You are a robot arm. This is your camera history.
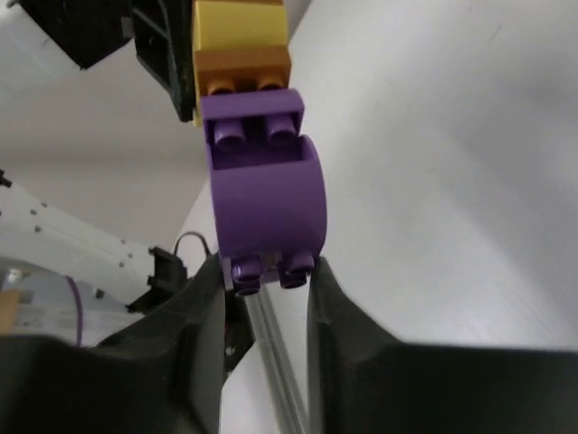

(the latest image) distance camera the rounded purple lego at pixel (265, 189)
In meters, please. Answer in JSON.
{"value_m": 0.113}
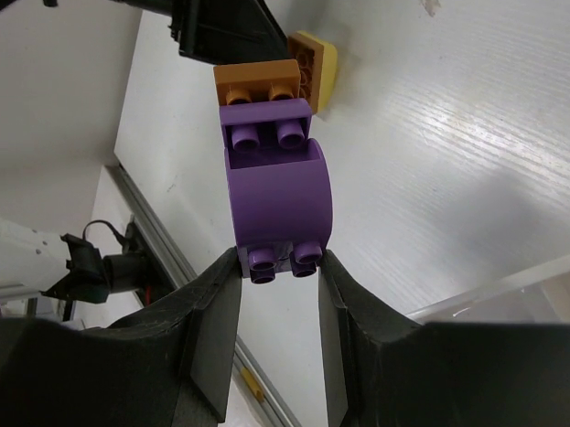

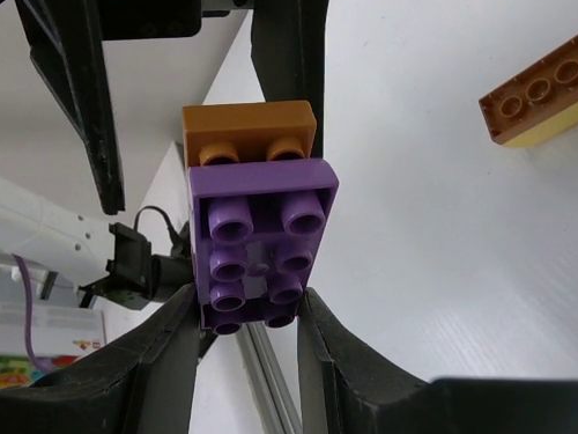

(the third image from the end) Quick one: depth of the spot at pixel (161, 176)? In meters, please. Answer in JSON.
{"value_m": 0.779}
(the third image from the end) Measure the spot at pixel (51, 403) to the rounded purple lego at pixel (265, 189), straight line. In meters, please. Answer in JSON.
{"value_m": 0.084}
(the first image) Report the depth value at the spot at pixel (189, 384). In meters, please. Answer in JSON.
{"value_m": 0.062}
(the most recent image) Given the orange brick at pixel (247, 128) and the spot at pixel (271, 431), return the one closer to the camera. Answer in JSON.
{"value": "orange brick at pixel (247, 128)"}
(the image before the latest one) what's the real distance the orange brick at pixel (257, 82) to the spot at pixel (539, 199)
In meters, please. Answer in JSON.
{"value_m": 0.185}
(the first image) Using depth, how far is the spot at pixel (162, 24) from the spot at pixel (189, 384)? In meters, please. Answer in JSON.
{"value_m": 0.176}
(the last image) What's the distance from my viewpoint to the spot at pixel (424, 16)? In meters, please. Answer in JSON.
{"value_m": 0.389}
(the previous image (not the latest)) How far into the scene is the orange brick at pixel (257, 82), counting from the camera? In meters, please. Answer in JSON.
{"value_m": 0.129}
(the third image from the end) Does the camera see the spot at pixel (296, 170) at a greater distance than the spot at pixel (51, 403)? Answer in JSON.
{"value": true}
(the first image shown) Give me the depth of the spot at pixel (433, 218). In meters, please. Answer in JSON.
{"value_m": 0.340}
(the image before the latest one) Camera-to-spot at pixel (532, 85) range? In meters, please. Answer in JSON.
{"value_m": 0.211}
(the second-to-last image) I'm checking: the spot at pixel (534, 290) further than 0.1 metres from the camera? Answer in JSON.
{"value": true}
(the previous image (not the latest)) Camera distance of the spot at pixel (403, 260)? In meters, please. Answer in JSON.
{"value_m": 0.274}
